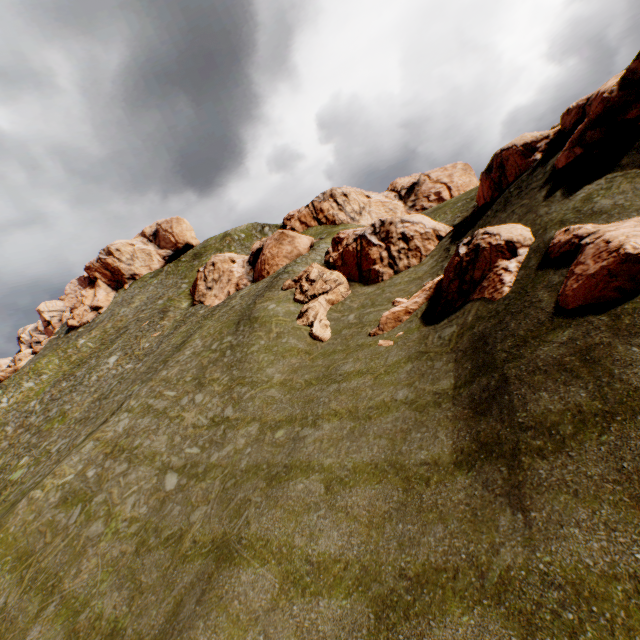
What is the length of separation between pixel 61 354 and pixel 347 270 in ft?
159

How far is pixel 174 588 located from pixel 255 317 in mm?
20687

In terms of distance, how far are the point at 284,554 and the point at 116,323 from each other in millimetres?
59933

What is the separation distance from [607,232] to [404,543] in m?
11.2

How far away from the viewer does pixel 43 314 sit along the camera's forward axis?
79938 millimetres

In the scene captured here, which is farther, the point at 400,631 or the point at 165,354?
the point at 165,354

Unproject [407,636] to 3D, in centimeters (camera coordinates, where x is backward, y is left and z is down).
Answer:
(-646, -177, 639)

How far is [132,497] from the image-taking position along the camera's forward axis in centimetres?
1719

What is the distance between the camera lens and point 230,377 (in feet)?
77.6

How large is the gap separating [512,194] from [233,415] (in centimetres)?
2347

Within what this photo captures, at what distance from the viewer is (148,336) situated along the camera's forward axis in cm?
4572

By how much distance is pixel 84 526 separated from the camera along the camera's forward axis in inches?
655

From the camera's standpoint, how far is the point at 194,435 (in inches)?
784

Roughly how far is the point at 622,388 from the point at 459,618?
600 cm

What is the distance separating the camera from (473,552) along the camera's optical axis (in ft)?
23.0

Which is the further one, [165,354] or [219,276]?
[219,276]

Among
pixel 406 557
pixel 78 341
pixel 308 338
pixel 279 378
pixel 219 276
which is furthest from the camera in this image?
pixel 78 341

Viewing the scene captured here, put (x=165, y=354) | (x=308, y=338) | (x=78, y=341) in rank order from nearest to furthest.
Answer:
(x=308, y=338) < (x=165, y=354) < (x=78, y=341)

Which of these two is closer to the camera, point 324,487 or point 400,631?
point 400,631

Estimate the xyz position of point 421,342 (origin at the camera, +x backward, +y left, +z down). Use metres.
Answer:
(-16.30, -5.17, 1.15)

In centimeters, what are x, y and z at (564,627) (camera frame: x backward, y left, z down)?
(-526, -402, 506)

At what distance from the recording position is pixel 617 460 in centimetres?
645

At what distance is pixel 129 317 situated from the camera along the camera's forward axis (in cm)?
5775
